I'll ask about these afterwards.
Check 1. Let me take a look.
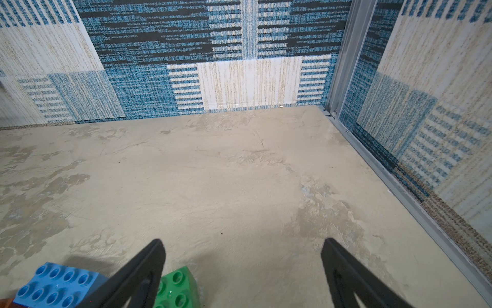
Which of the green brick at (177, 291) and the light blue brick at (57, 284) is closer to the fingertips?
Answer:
the green brick
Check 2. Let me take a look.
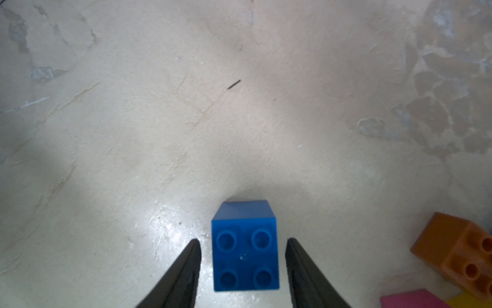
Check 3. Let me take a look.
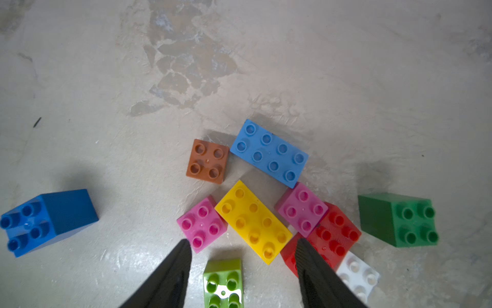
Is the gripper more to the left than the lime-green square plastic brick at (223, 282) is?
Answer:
no
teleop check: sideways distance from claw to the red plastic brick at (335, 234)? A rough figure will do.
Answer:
right 3 inches
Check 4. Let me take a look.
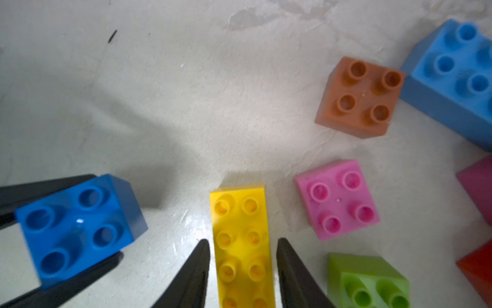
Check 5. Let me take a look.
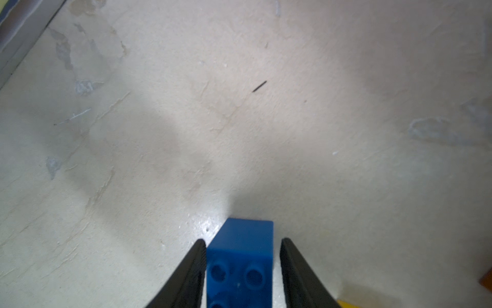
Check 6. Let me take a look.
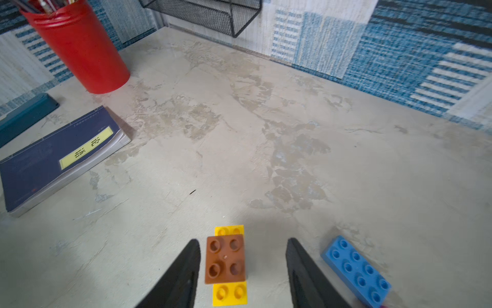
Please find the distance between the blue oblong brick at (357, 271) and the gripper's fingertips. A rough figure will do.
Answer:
7 inches
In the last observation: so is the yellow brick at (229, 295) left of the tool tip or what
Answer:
yes
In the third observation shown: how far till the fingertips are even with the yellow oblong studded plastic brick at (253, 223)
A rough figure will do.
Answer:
2 inches
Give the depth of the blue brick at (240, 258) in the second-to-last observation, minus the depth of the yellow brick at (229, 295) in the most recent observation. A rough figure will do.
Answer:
-3 inches
